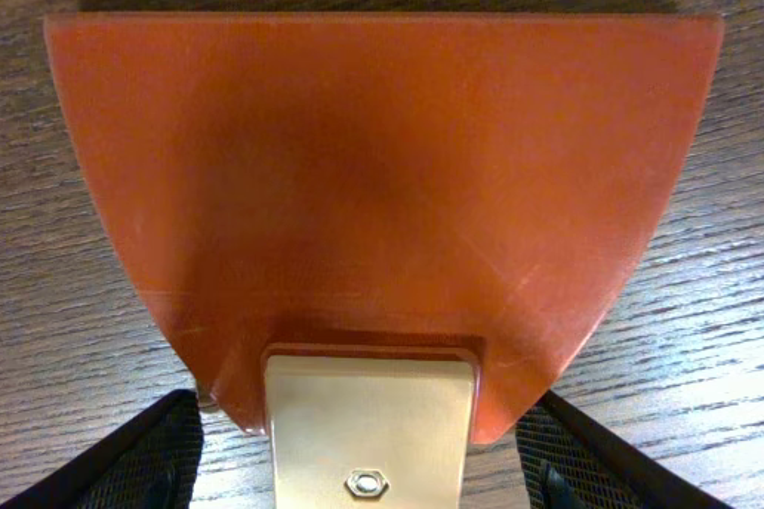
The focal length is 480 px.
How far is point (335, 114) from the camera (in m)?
0.07
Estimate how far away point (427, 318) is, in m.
0.08
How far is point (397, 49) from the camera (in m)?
0.07
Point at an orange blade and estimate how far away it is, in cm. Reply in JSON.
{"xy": [382, 181], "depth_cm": 7.3}
